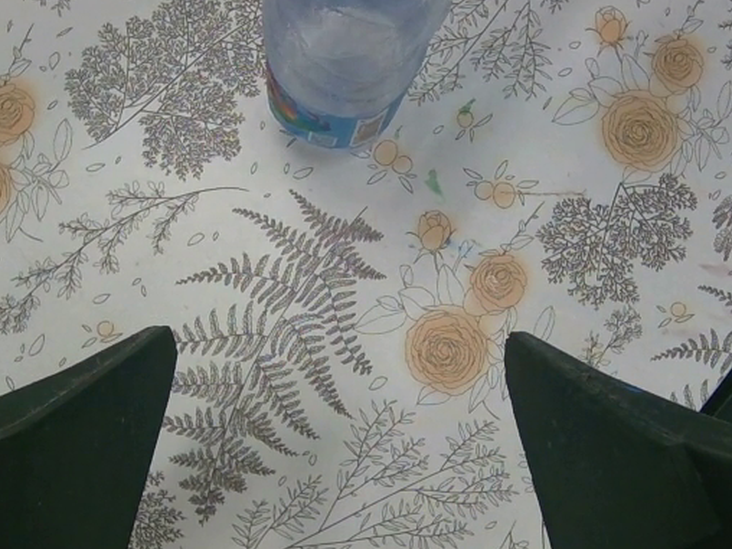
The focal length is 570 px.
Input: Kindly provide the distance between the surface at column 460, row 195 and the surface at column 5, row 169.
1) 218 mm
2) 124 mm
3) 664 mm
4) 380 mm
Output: 1)
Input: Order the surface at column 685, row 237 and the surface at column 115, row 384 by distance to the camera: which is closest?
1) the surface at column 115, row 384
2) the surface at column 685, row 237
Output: 1)
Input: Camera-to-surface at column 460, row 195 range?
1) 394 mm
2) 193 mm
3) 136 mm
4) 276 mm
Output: 4)
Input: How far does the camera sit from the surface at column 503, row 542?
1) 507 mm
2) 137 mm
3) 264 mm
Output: 3)
